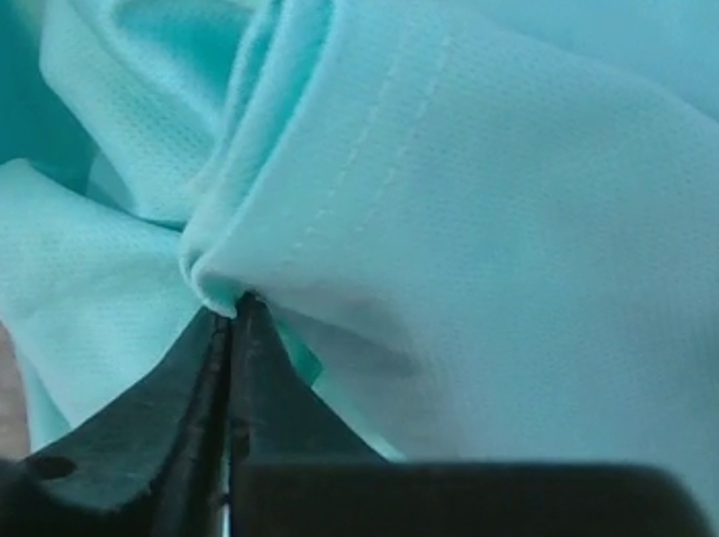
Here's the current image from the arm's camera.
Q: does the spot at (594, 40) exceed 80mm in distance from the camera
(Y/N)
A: Y.
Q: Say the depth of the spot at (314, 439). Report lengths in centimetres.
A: That's 8.6cm.
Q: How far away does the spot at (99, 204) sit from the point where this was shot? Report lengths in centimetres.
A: Its depth is about 14.6cm.
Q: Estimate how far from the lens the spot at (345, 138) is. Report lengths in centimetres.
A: About 11.7cm.
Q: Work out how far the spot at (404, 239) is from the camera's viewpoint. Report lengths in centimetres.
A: Roughly 12.8cm from the viewpoint.
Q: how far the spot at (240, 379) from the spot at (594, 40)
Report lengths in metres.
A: Best guess: 0.115m.
